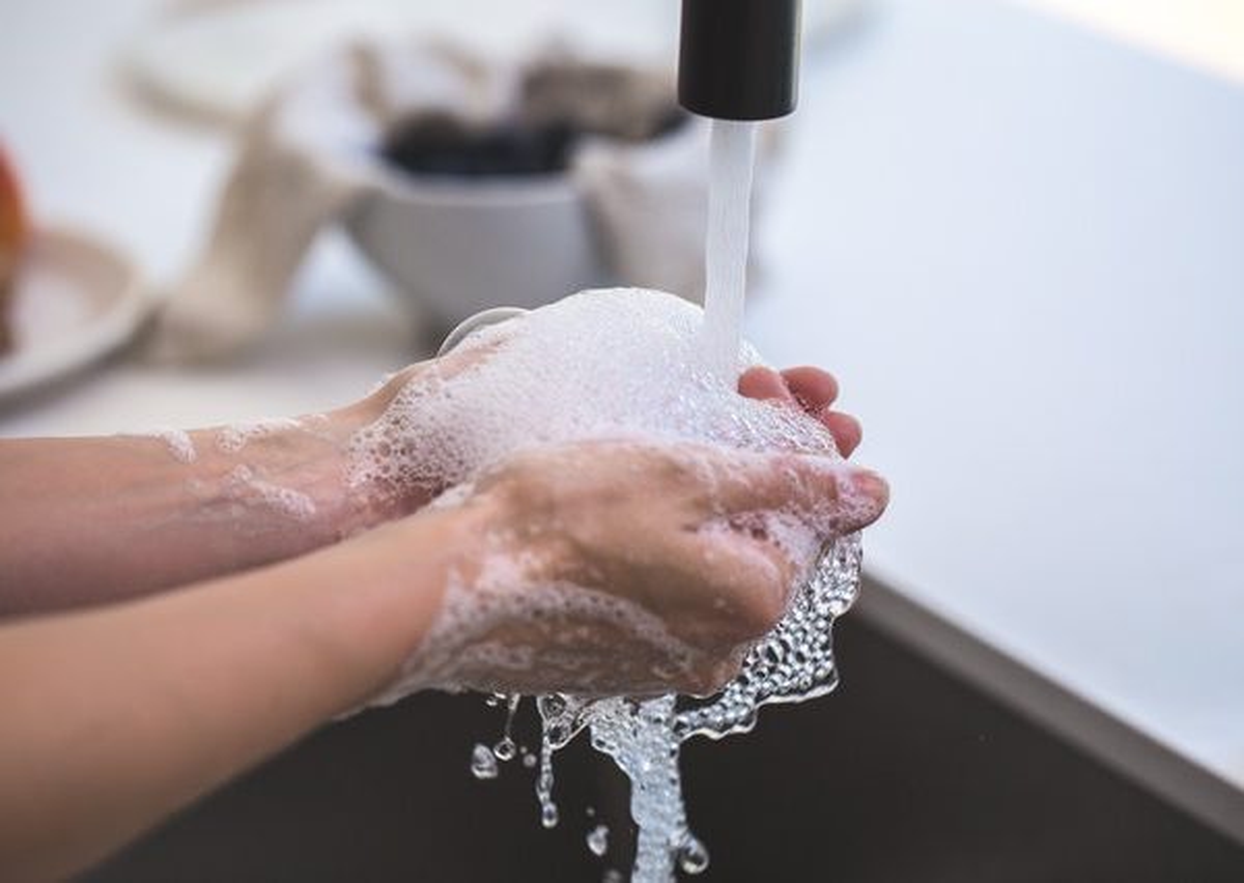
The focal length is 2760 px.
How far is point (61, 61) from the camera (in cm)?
196.9
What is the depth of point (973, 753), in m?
1.250
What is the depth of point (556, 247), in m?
1.431
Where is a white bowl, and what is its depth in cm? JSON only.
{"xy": [477, 241], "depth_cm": 141.6}
